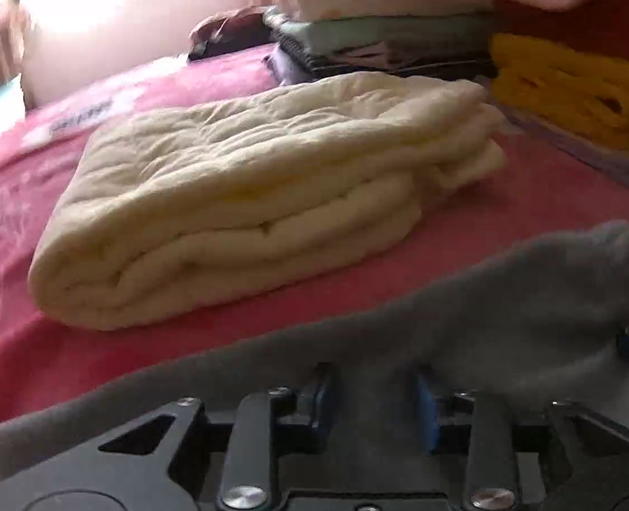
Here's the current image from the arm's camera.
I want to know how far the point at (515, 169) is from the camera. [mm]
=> 283 millimeters
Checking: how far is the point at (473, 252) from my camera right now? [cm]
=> 21.6 centimeters
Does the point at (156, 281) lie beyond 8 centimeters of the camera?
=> yes
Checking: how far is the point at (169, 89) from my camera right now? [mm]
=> 579 millimeters
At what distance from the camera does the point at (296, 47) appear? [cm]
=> 39.6 centimeters
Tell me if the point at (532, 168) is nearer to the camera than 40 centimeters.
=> yes
